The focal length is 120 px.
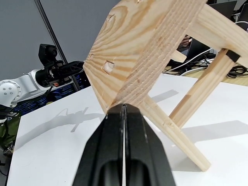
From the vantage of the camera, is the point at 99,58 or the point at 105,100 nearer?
the point at 105,100

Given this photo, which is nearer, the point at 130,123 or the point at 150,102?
the point at 130,123

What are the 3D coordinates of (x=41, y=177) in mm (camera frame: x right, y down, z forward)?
(-194, 183, 274)

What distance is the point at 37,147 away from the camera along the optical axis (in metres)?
0.362

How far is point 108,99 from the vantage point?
11.1cm

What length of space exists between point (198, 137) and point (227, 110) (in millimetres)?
128

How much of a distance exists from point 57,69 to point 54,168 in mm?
245

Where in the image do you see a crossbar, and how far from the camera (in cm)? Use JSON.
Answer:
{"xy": [226, 54], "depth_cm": 14.0}

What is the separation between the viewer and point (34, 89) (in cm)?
32.0

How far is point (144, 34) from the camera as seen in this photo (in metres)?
0.102

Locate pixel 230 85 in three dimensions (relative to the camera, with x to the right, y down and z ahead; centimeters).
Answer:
(36.2, -4.9, 39.7)

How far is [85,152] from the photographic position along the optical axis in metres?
0.061

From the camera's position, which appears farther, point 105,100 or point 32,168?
point 32,168

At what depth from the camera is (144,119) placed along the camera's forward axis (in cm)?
7.8

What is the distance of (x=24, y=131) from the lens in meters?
0.449

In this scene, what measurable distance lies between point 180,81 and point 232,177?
15.19 inches

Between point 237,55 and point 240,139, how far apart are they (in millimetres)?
198

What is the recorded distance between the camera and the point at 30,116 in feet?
1.760
